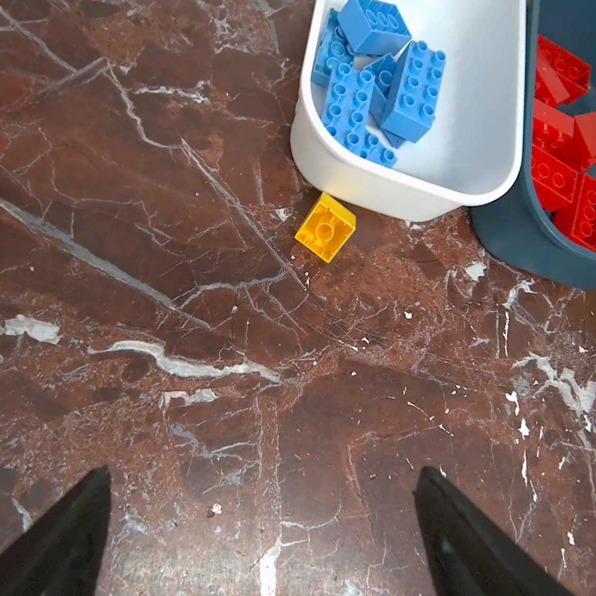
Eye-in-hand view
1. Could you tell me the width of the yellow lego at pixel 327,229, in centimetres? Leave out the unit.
3.3
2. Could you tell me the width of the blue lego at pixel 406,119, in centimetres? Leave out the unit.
3.5
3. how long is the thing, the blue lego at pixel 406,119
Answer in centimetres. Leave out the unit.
6.8
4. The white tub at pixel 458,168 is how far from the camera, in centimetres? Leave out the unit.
29.0
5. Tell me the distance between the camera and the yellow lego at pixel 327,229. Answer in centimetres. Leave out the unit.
25.4
